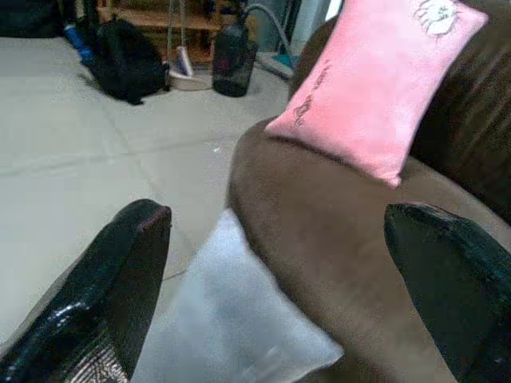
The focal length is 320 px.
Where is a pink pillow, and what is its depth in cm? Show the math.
Location: (357, 109)
Edges: (326, 46), (429, 101)
Span in the image = sqrt((429 - 326)^2 + (101 - 46)^2) = 117 px
Real span ≈ 22.2 cm
Distance from the camera = focal length * real span / span in the image = 320 * 22.2 / 117 = 60.7 cm
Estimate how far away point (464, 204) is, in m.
0.633
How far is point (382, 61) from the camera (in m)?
0.578
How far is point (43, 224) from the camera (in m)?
0.856
